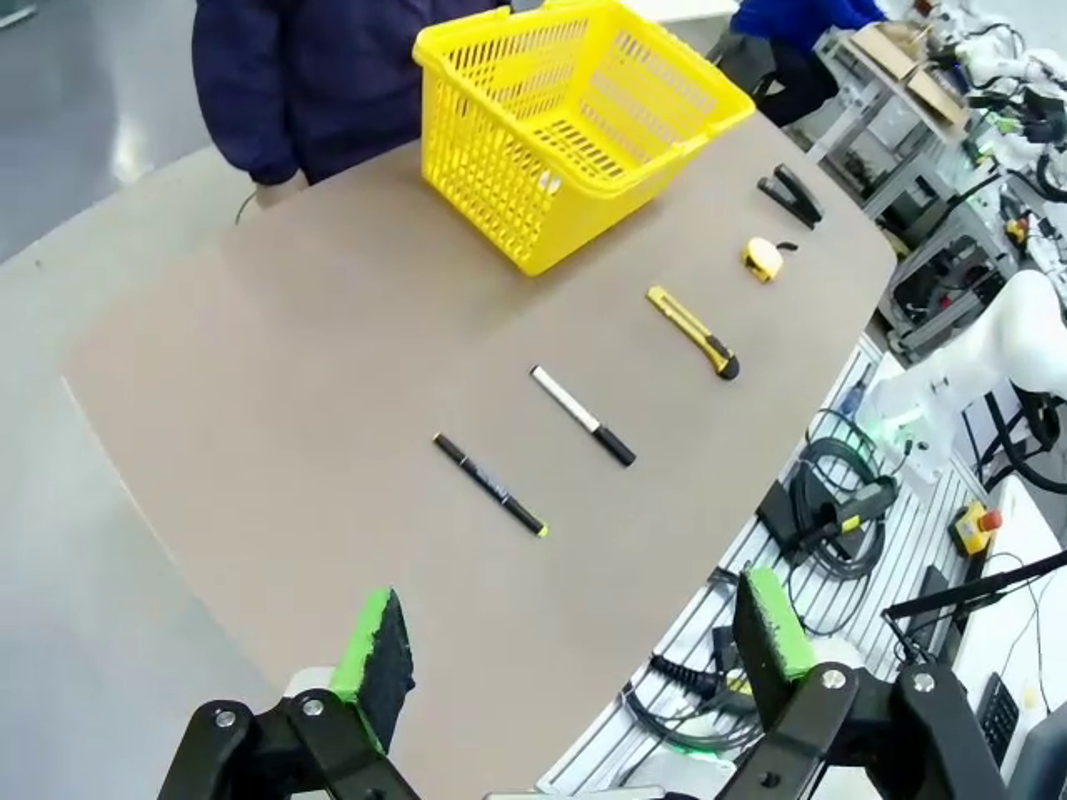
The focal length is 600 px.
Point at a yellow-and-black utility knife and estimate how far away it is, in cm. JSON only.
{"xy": [724, 362], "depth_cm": 68.9}
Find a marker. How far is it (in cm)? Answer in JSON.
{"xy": [561, 395], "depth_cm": 60.4}
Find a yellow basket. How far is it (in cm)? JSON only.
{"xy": [564, 109], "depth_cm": 78.8}
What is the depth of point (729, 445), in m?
0.655
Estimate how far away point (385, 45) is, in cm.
65.9
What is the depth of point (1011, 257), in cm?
149.7
